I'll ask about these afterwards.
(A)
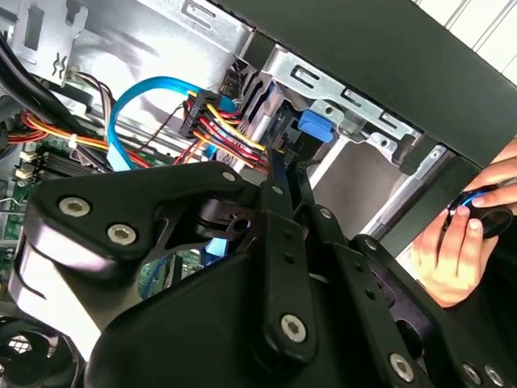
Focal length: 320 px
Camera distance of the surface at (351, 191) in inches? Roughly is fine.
It's about 9 inches away.
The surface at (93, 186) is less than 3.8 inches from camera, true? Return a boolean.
True
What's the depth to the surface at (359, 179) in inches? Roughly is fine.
Looks like 9 inches.
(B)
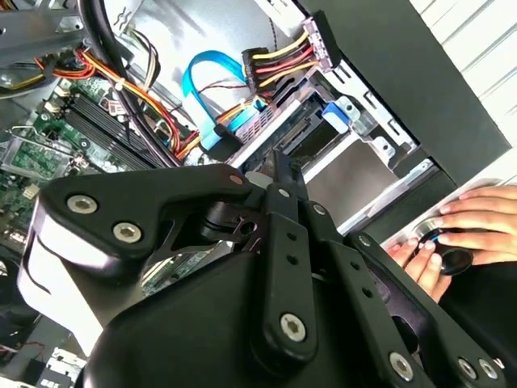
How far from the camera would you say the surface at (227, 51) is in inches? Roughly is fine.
About 12 inches.
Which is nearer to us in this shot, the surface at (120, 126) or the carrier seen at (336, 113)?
the carrier seen at (336, 113)
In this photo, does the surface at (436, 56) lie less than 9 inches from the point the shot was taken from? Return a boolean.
True
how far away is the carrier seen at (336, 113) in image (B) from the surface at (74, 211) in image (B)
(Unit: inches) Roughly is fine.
Just about 6 inches.
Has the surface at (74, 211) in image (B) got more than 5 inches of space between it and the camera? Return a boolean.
False
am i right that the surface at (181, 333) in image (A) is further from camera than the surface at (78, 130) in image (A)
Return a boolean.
False
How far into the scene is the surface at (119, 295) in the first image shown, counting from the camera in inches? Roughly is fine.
The depth is 3 inches.
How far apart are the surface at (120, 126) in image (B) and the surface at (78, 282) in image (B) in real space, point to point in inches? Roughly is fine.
About 11 inches.
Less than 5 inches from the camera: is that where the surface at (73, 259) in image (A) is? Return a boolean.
True
